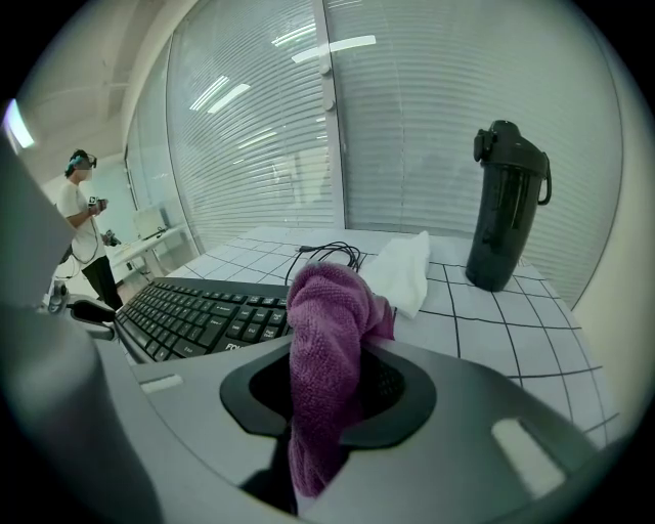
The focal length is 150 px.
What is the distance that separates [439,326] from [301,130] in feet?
1.766

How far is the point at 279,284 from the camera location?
0.231 meters

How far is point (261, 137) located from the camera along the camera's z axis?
1.376ft

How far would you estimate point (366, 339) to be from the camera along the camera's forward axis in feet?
0.290

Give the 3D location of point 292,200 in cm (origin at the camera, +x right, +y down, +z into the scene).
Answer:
(-12.2, -19.7, 49.3)

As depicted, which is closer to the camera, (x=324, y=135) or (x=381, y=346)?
(x=381, y=346)

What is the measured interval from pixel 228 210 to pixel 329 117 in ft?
1.948

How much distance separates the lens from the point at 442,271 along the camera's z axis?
212mm

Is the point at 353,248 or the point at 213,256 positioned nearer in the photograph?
the point at 353,248

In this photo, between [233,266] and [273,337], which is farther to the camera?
[233,266]

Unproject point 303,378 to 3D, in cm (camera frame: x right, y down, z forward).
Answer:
(-1.1, 5.3, 5.8)

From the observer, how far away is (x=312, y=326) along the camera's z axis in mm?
66

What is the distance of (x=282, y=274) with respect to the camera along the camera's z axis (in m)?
0.252

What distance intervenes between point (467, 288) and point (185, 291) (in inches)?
16.28

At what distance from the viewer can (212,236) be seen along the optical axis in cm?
81.8

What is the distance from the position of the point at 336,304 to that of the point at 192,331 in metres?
0.167

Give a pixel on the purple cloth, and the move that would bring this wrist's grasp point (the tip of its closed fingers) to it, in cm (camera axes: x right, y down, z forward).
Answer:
[329, 306], offset (0.7, -3.0, -3.3)

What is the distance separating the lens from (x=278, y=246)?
0.369 meters
